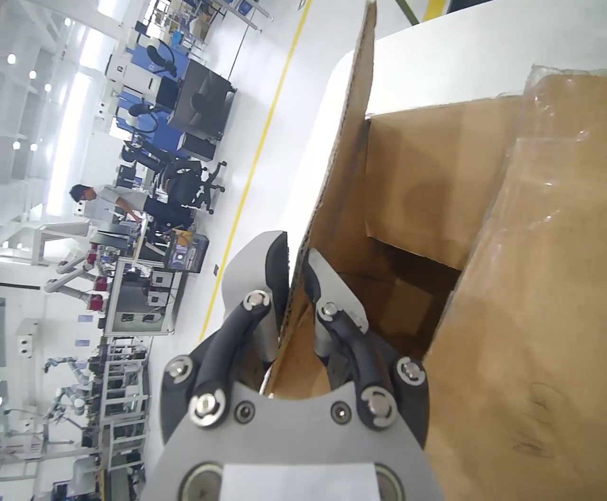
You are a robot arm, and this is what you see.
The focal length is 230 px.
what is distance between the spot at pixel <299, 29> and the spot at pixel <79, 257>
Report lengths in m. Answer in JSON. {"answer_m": 4.06}
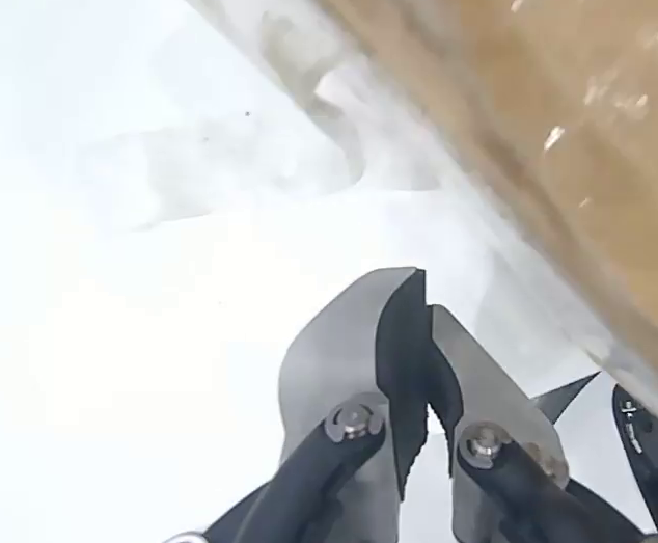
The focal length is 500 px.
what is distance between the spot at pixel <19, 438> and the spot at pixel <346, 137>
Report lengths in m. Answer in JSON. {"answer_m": 0.26}
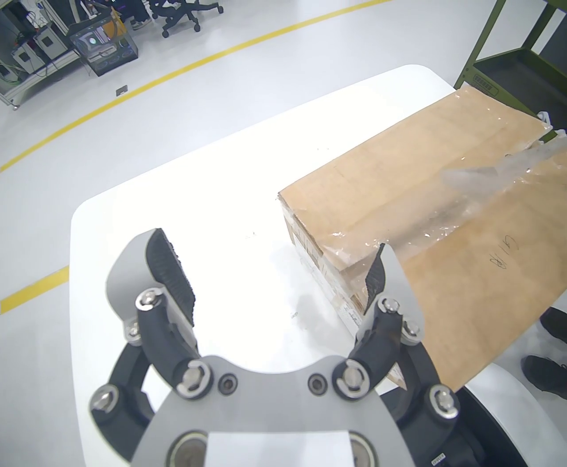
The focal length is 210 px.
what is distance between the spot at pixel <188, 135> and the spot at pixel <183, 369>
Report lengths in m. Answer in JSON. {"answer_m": 1.63}
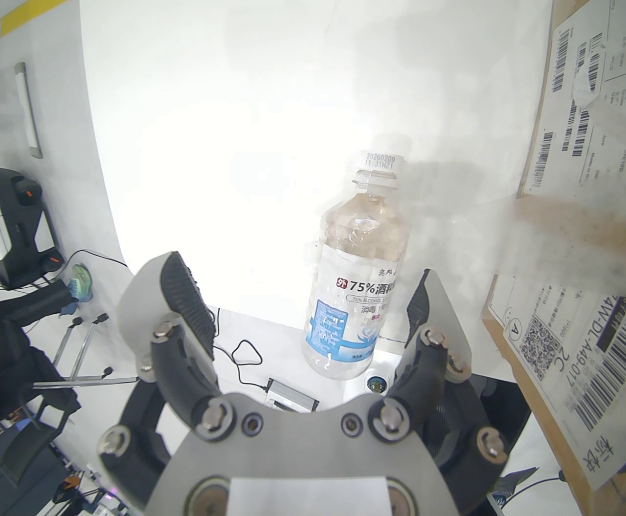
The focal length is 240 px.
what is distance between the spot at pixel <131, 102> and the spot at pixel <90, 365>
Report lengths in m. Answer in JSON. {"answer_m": 2.64}
